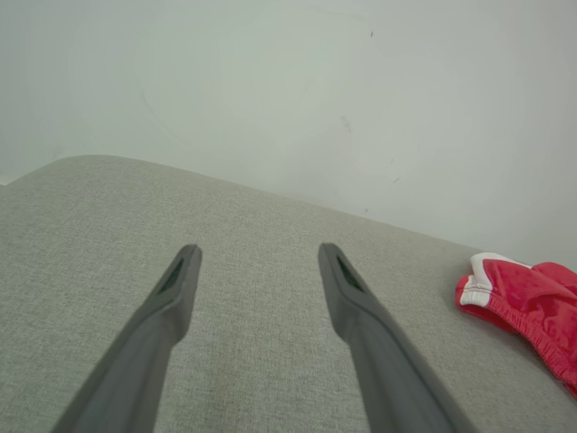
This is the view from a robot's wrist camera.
- I need the actual distance from the spot at pixel (x=343, y=23) to the spot at pixel (x=211, y=100), not the on-screen one. Reply in plain English.
- A string stretched from the spot at pixel (x=343, y=23) to the spot at pixel (x=211, y=100) would measure 27.8 cm.
- i need the depth for the spot at pixel (x=118, y=276)
Reply in plain English.
- From the lens, the spot at pixel (x=118, y=276) is about 20.3 cm away.
- How far is the spot at pixel (x=250, y=36) located from the spot at pixel (x=391, y=99)? Reply in plain English.
- Between the spot at pixel (x=250, y=36) and the spot at pixel (x=391, y=99), the distance is 29.6 cm.
- Estimate depth: the spot at pixel (x=484, y=290). Reply in plain English.
- The spot at pixel (x=484, y=290) has a depth from the camera of 27.1 cm.
- Which sits closer to the camera, the spot at pixel (x=457, y=233) or the spot at pixel (x=343, y=23), in this frame? Reply in plain English.
- Depth-wise, of the spot at pixel (x=457, y=233) and the spot at pixel (x=343, y=23), the nearer is the spot at pixel (x=343, y=23).
- How far is the spot at pixel (x=250, y=36) from me, looking through this camera? Reply in plain English.
- Seen from the camera, the spot at pixel (x=250, y=36) lies at a depth of 52.4 cm.
